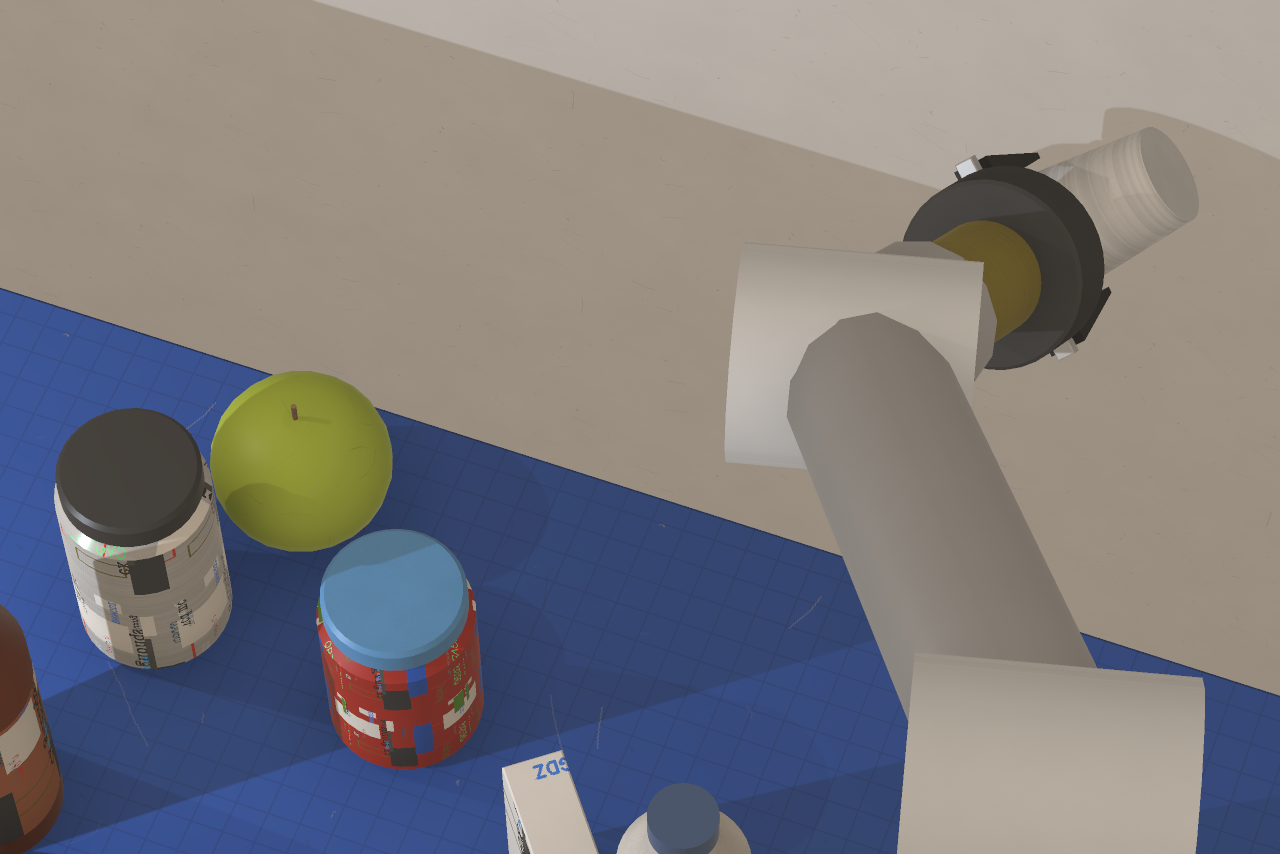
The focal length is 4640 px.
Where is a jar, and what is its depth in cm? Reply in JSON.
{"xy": [400, 649], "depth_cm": 199.0}
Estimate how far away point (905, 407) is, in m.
1.757
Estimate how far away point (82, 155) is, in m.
2.773
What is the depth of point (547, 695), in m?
2.099
